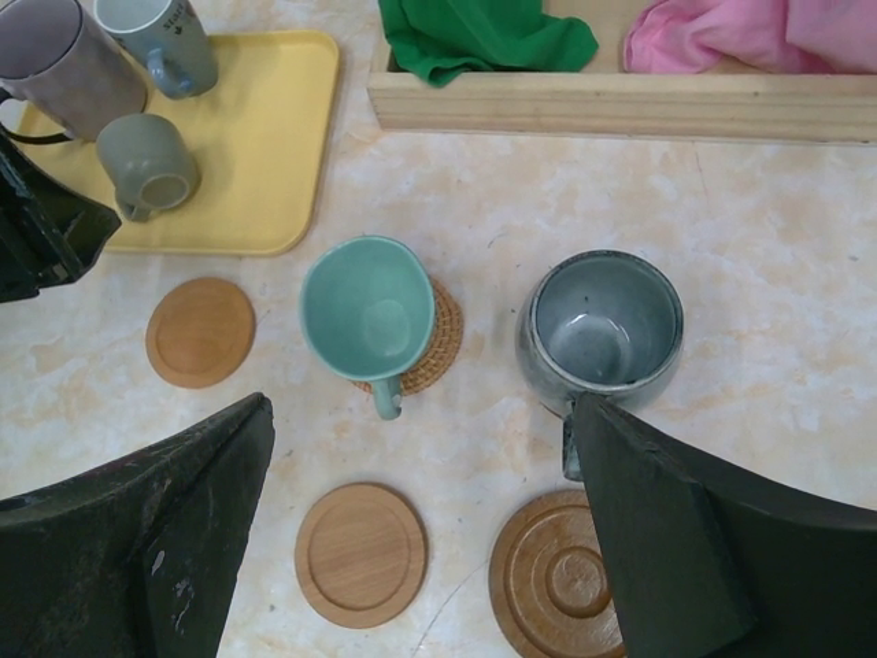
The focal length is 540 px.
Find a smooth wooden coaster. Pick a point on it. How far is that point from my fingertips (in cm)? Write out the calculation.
Where the fingertips would meet: at (425, 406), depth ≈ 14.9 cm
Smooth wooden coaster: at (361, 547), depth ≈ 35.3 cm
Forward = object depth − fingertip depth = 35.3 − 14.9 = 20.4 cm
Right of the fingertips ≈ -4.7 cm
Down from the fingertips ≈ 12.1 cm
Distance = √(forward² + right² + down²) = √(20.4² + (-4.7)² + 12.1²) = 24.2 cm
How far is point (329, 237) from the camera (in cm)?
43.0
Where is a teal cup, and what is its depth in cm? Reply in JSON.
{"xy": [366, 302], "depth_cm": 38.7}
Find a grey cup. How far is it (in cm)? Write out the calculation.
Pixel: (147, 161)
Opposite edges: (111, 177), (185, 147)
Span in pixels = √((185 − 111)² + (177 − 147)²) = 80 px
Real span ≈ 6.2 cm
Depth = focal length × real span ÷ span in pixels = 540 × 6.2 ÷ 80 = 41.9 cm
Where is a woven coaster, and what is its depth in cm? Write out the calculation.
Pixel: (446, 342)
Opposite edges: (423, 389), (450, 295)
Span in pixels = √((450 − 423)² + (389 − 295)²) = 98 px
Real span ≈ 7.2 cm
Depth = focal length × real span ÷ span in pixels = 540 × 7.2 ÷ 98 = 39.7 cm
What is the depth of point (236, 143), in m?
0.470
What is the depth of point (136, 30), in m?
0.406
